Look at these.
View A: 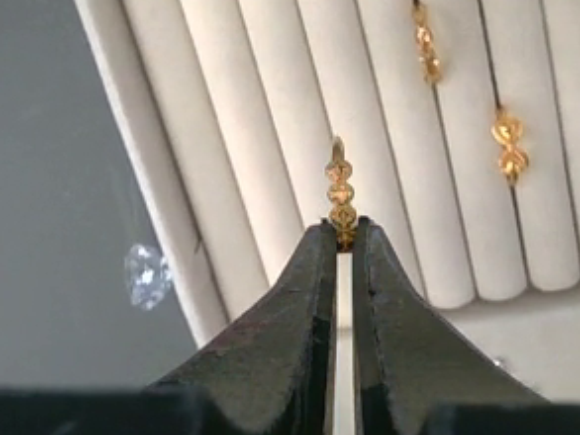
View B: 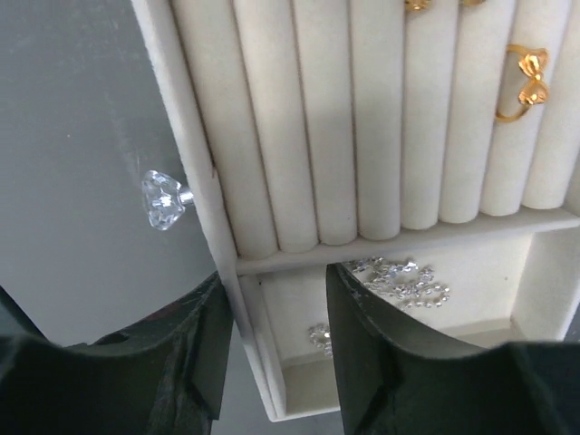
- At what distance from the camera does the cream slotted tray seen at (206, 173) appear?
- 9.8 centimetres
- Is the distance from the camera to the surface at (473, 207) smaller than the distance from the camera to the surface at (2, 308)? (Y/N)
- Y
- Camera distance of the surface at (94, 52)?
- 10.3 centimetres
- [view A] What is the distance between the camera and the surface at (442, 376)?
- 8.0 centimetres
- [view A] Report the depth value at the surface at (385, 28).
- 19.7 centimetres
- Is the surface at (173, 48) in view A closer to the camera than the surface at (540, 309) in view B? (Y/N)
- N
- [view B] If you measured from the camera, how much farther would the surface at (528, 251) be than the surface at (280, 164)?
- 5.0 centimetres
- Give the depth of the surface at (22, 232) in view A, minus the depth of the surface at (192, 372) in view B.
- 18.3 centimetres
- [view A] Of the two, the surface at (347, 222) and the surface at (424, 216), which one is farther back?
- The surface at (424, 216)
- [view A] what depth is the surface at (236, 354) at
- 8.8 centimetres
